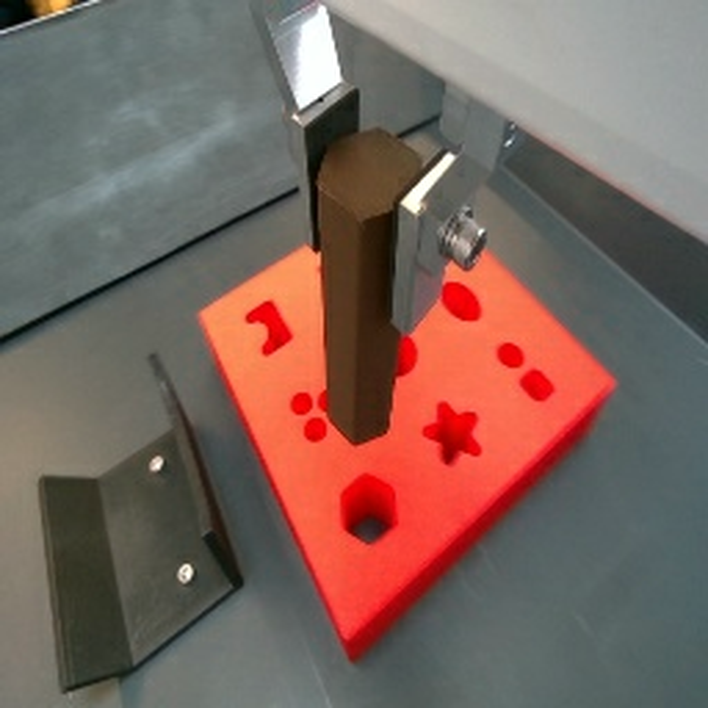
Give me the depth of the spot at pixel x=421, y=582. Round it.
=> roughly 11 inches
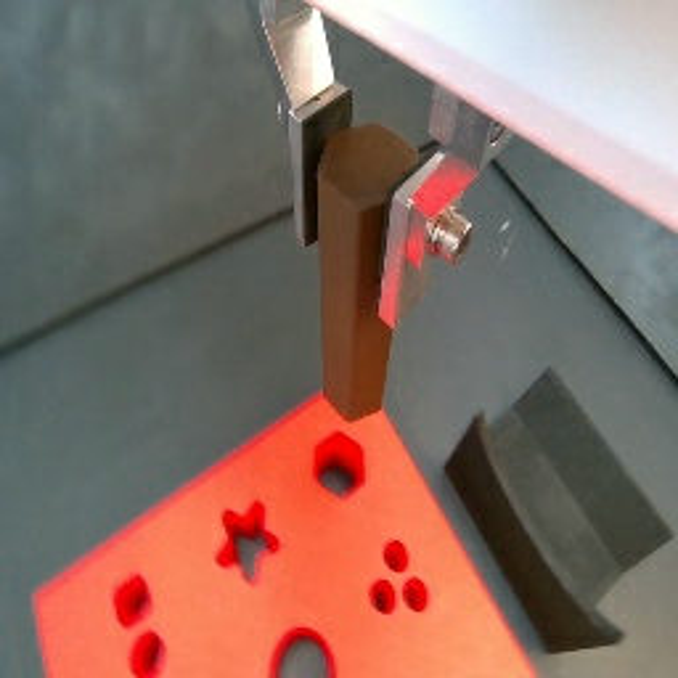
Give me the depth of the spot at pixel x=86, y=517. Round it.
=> roughly 12 inches
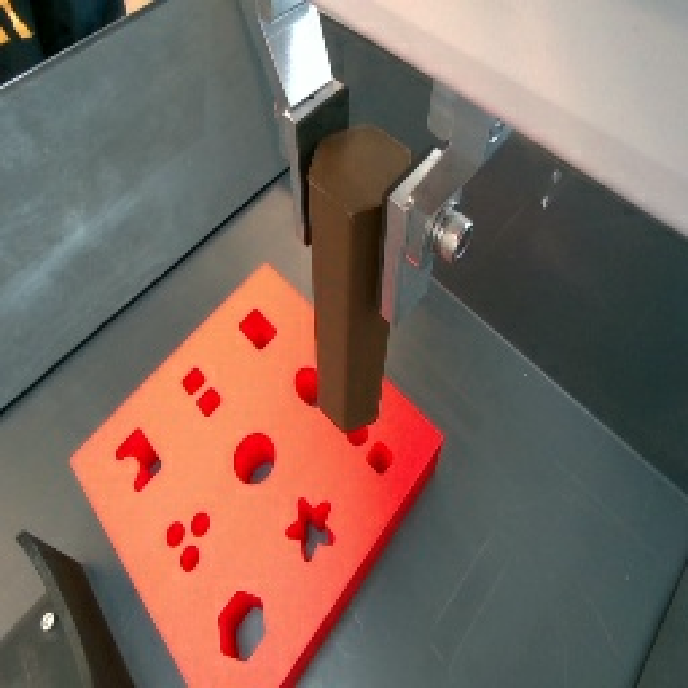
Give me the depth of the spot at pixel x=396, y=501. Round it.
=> roughly 13 inches
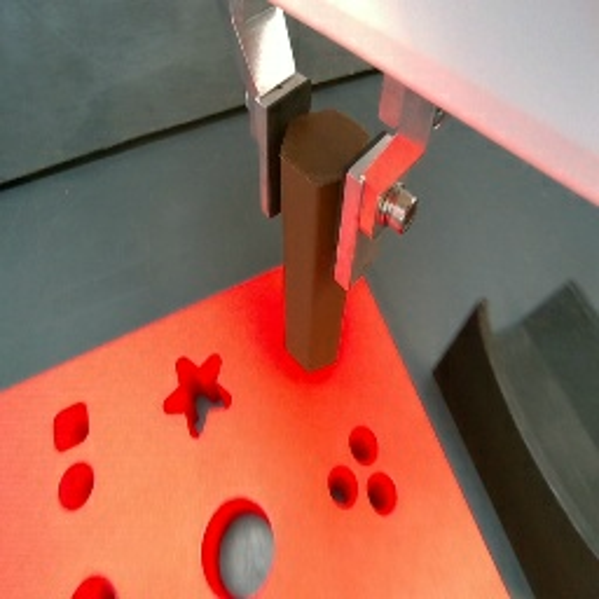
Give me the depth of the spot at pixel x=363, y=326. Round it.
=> roughly 9 inches
